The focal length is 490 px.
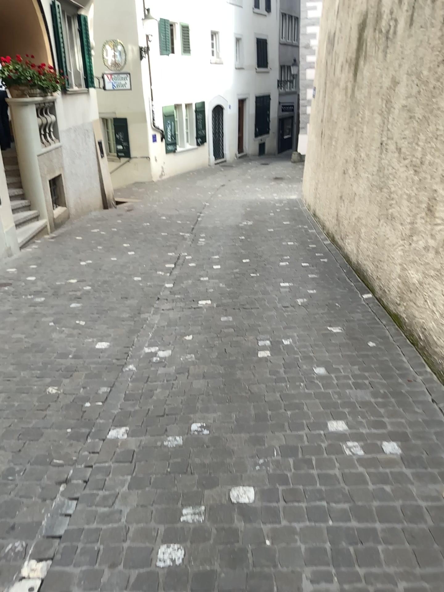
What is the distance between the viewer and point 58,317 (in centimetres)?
447

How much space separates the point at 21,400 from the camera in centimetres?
299

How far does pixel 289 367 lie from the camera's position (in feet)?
11.0

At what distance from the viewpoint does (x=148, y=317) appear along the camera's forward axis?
14.6 feet

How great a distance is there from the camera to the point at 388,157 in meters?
4.21

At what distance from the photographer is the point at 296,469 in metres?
2.25

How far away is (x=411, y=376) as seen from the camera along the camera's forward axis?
10.3 ft

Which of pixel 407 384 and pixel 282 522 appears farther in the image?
pixel 407 384

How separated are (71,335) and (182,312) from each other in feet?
3.32

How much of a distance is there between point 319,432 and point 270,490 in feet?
1.73

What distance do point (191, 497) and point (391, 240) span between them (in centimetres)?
284

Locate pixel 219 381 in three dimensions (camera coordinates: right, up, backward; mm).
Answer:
(-9, -594, -3174)

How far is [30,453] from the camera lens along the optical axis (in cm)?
246

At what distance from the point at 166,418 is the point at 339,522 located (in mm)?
1150

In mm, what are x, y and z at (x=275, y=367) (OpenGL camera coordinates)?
(369, -532, -3346)

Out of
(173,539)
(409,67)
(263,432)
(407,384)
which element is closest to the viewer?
(173,539)

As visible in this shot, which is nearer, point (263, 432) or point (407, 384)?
point (263, 432)

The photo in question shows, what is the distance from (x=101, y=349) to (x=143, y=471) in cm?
160

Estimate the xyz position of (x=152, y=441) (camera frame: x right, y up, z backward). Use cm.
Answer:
(-35, -79, -254)

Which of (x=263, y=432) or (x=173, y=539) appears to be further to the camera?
(x=263, y=432)

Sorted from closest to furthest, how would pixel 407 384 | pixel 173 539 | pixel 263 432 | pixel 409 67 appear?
pixel 173 539
pixel 263 432
pixel 407 384
pixel 409 67

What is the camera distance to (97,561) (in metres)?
1.79

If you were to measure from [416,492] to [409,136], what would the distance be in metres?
2.65
